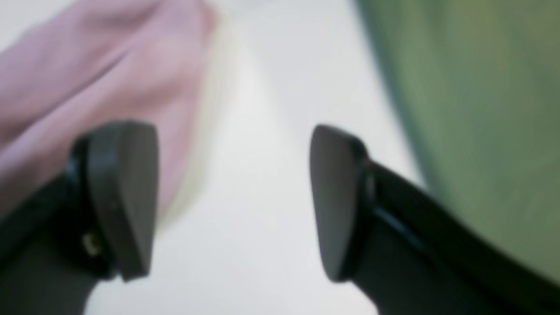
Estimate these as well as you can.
est. distance the surface at (493,183) to the surface at (196,18) = 23.8cm
est. distance the surface at (145,27) to the surface at (381,231) = 23.1cm
est. distance the surface at (36,204) to the surface at (497,177) = 29.4cm
deeper of the surface at (114,219) and the surface at (145,27) = the surface at (145,27)
the surface at (493,183) depth (from camera) = 28.3cm
depth at the surface at (381,231) = 8.0cm
